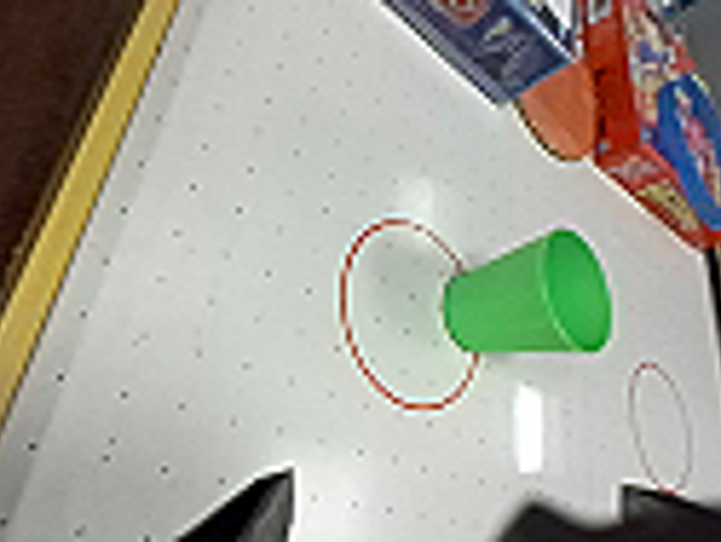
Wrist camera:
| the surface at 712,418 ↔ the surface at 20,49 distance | 125.2cm |
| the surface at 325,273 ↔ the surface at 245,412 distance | 9.3cm |
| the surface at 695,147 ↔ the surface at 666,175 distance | 13.0cm |
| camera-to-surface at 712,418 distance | 61.8cm |
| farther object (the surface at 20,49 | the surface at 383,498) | the surface at 20,49 |
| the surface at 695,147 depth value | 66.9cm |
